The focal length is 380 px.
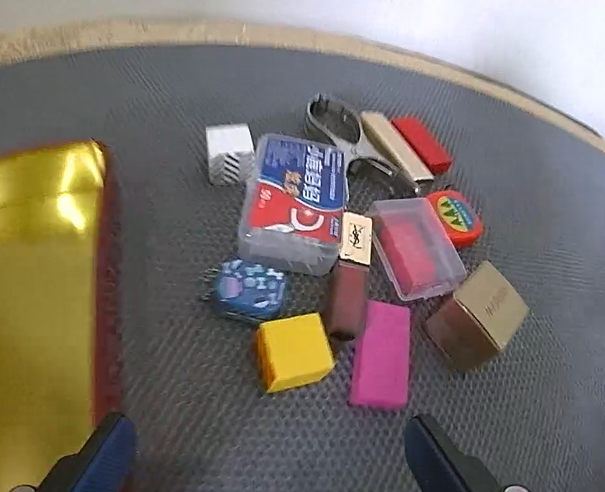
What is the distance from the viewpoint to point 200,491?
0.525 feet

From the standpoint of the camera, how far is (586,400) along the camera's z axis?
0.236 meters

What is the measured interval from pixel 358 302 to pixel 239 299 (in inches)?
2.71

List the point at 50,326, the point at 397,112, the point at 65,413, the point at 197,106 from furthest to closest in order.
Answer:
1. the point at 397,112
2. the point at 197,106
3. the point at 50,326
4. the point at 65,413

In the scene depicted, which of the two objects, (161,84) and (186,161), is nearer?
(186,161)

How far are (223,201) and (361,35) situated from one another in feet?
1.180

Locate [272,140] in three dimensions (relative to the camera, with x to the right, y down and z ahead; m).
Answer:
(-0.019, -0.074, 0.259)

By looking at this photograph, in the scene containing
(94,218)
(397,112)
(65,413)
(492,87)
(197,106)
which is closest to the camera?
(65,413)

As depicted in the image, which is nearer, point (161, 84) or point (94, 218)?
point (94, 218)

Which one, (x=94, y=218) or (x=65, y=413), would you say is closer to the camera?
(x=65, y=413)

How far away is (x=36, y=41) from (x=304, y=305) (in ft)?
1.596

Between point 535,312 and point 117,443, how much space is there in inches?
12.03

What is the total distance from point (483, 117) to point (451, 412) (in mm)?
364

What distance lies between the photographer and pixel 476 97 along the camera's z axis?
449 mm

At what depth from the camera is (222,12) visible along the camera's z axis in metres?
0.422

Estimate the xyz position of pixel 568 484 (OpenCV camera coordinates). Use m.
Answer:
(0.208, 0.165, 0.193)

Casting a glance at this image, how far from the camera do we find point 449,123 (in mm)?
387

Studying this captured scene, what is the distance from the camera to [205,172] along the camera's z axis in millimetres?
276

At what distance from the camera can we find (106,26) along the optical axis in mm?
388

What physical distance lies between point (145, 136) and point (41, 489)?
0.926ft

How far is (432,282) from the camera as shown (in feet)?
0.764

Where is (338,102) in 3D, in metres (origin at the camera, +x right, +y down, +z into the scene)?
(0.033, -0.131, 0.327)

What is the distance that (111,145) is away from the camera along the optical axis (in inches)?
10.91
